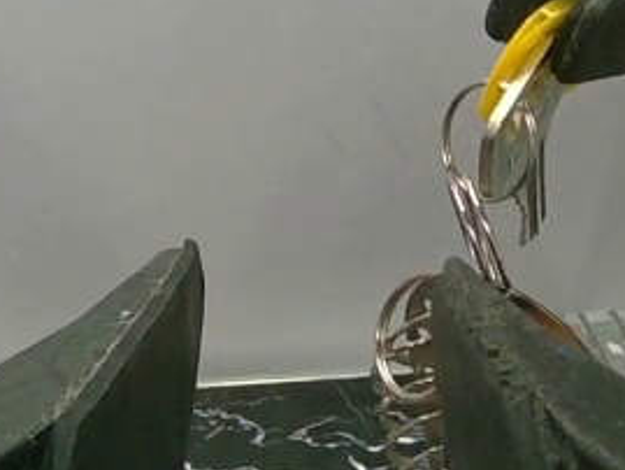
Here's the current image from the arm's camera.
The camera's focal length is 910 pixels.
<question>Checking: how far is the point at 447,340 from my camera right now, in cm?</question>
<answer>approx. 12.7 cm</answer>
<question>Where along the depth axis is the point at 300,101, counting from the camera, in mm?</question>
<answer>approx. 704 mm</answer>
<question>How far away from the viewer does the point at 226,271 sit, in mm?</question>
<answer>approx. 780 mm</answer>
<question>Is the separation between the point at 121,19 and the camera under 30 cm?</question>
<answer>no</answer>
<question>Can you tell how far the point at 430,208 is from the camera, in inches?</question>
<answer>approx. 29.6 in</answer>
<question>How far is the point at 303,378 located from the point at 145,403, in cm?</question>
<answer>approx. 69.7 cm</answer>
